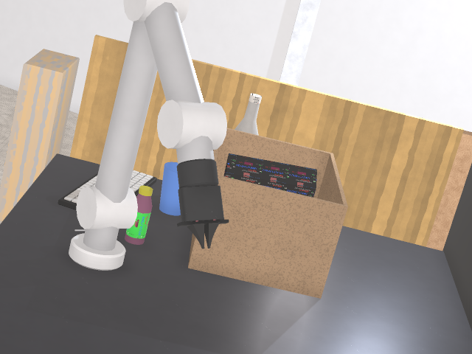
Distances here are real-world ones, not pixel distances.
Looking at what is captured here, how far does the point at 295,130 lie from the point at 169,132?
1.20 metres

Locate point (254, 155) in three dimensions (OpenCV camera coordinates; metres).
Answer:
(0.047, -0.054, 2.640)

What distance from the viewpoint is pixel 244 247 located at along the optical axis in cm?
229.6

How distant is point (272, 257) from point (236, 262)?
79 millimetres

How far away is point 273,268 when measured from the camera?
2.31 metres

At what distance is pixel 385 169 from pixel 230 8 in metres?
2.23

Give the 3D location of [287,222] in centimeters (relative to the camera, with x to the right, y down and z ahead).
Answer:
(11.2, 9.7, 227.7)

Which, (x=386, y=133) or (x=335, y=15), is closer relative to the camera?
(x=386, y=133)

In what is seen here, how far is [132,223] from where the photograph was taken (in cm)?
220.2

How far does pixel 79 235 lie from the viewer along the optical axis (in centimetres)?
224.4

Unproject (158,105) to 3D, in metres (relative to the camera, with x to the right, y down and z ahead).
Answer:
(-0.224, -0.207, 3.087)

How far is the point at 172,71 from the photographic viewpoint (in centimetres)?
195.6

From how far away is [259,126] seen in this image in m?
3.09

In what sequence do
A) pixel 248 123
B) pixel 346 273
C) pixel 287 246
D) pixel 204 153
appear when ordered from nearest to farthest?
pixel 204 153, pixel 287 246, pixel 346 273, pixel 248 123

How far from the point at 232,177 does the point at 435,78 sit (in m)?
2.65

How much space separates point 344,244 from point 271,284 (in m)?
0.43

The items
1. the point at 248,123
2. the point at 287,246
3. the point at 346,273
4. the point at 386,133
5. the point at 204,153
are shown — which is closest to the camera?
the point at 204,153

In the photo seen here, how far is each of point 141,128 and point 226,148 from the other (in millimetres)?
530

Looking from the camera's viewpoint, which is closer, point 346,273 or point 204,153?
point 204,153

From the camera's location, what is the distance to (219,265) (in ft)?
7.58

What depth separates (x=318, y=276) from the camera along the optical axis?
231.5cm

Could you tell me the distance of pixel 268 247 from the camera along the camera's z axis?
2296 mm

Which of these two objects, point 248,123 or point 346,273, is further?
point 248,123
